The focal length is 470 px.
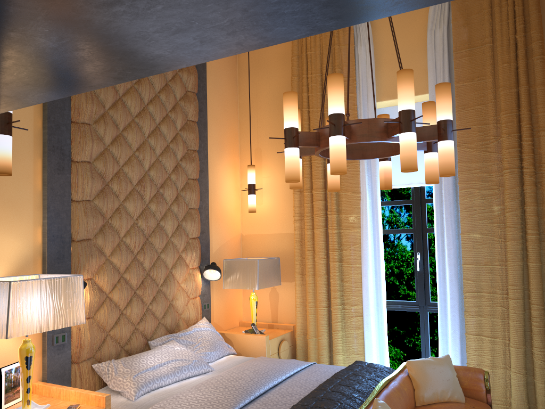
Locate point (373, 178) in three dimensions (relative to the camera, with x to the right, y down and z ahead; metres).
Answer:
(1.01, -0.36, 4.73)

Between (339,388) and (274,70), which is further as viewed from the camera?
(274,70)

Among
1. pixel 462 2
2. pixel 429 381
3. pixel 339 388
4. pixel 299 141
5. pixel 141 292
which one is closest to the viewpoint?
pixel 299 141

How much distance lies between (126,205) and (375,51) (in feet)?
9.68

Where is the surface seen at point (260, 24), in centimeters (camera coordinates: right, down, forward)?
(-3, -44, 110)

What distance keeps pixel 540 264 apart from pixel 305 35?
11.8 feet

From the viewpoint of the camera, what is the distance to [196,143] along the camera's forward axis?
473 cm

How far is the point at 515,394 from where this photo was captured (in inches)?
156

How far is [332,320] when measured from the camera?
476 centimetres

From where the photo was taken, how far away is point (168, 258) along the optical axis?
429cm

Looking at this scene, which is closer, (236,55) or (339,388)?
(339,388)

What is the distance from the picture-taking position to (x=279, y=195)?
5.35 metres

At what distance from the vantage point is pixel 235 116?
5594 millimetres

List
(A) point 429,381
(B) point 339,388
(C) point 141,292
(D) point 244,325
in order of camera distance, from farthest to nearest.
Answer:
(D) point 244,325, (C) point 141,292, (A) point 429,381, (B) point 339,388

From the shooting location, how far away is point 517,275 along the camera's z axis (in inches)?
157

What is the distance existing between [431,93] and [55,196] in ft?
11.2

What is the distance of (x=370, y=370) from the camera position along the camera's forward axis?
3617mm

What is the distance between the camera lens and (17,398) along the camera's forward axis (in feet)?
9.72

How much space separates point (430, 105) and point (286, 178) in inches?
43.3

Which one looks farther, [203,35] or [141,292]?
[141,292]

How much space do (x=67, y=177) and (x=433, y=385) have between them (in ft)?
10.0

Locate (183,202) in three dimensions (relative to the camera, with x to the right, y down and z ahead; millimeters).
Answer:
(-849, -113, 4522)

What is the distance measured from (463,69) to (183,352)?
3523 millimetres
